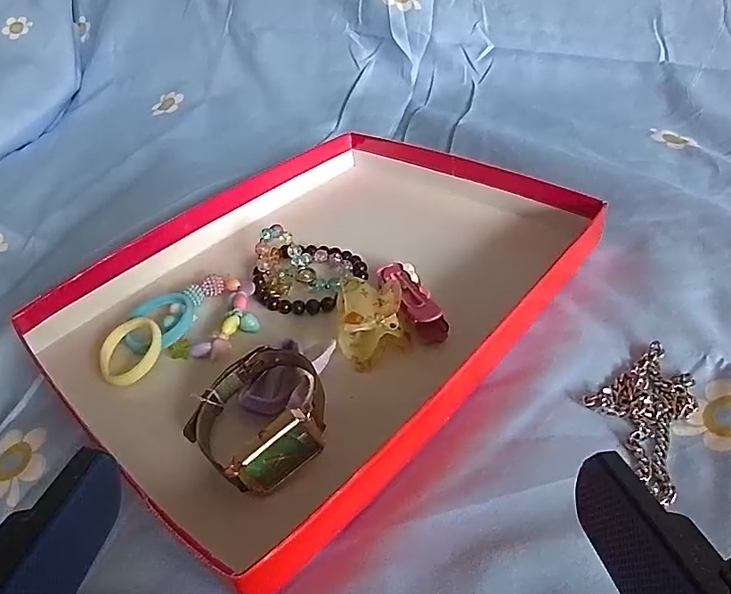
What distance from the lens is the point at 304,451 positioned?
7.84 inches

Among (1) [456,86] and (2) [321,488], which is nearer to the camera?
(2) [321,488]

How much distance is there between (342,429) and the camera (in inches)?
8.69

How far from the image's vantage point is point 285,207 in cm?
38.4

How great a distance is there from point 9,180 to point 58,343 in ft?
1.418

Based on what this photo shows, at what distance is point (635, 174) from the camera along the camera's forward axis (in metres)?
0.348

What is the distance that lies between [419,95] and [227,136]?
20.8cm

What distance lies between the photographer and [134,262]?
1.022ft

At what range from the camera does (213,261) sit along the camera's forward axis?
335 millimetres

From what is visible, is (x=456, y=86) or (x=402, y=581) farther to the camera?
(x=456, y=86)

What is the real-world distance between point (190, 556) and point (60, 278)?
10.80 inches

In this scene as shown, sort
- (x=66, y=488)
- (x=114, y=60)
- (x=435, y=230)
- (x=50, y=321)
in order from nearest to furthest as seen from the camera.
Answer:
(x=66, y=488)
(x=50, y=321)
(x=435, y=230)
(x=114, y=60)

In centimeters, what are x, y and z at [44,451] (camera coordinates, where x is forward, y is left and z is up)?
(22.2, 15.2, -7.4)

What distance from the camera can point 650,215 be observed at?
1.056 feet

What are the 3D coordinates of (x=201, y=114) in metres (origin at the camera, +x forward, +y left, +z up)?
(0.609, 0.194, 0.218)

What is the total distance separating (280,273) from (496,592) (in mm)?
212

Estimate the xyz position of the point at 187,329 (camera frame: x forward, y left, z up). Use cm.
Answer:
(27.3, 9.2, -1.7)

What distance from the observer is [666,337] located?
245 millimetres

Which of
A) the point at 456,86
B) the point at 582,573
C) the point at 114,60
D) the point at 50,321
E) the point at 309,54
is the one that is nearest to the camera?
the point at 582,573

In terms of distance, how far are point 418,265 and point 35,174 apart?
0.522m

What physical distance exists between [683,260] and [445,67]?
353 mm

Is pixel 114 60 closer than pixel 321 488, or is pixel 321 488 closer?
pixel 321 488

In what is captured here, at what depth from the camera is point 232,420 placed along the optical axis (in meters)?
0.225
